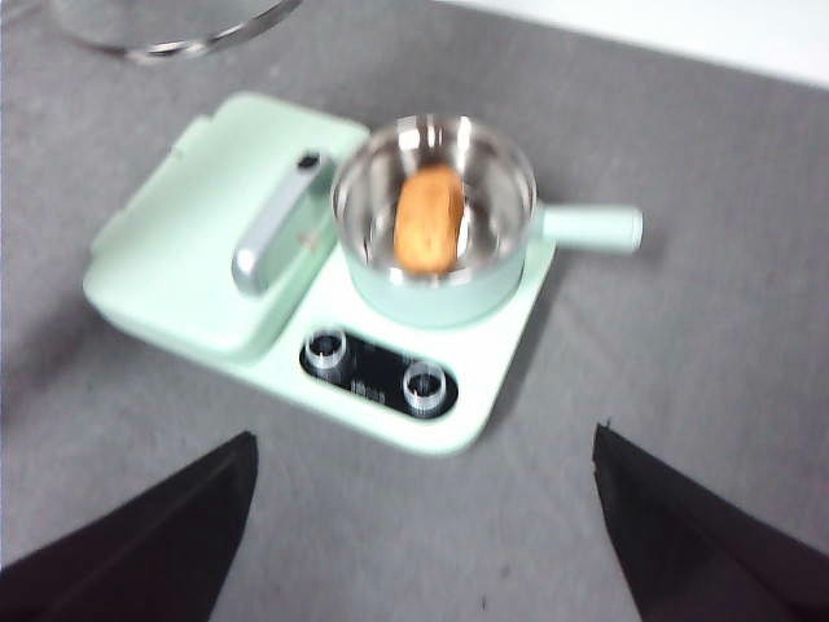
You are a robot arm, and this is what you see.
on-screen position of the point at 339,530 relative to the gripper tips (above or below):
below
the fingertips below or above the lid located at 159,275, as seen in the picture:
below
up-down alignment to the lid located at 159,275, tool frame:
down: 77 mm
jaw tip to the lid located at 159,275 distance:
428 mm
